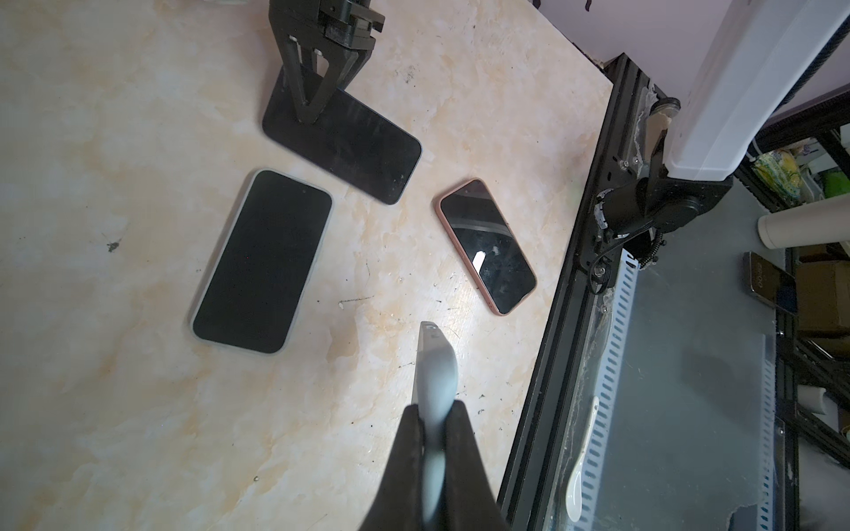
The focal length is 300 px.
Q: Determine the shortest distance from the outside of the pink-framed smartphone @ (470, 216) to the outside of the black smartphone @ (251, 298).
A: 0.114 metres
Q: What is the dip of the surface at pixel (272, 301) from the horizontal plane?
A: 1°
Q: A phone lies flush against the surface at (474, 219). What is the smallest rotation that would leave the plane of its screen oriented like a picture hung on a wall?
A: 87°
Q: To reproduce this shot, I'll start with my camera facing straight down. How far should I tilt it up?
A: 23°
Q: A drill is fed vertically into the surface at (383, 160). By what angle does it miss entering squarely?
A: 1°
